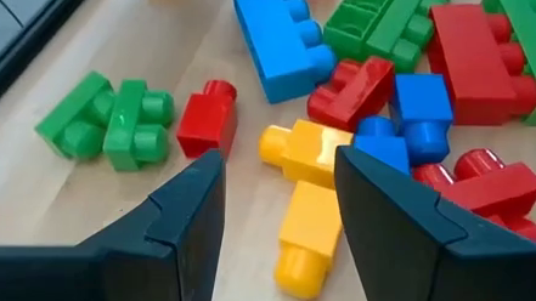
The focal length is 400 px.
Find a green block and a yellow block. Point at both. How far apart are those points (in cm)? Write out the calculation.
Green block: pixel (144, 111), depth ≈ 29.4 cm
Yellow block: pixel (297, 148), depth ≈ 24.9 cm
Difference across the image ≈ 11.0 cm
Depth difference = 29.4 - 24.9 = 4.5 cm
Straight-line distance = √(difference across the image² + depth difference²) = √(11.0² + 4.5²) = 11.9 cm
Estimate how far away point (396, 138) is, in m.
0.24
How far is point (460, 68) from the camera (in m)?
0.27
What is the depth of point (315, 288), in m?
0.21
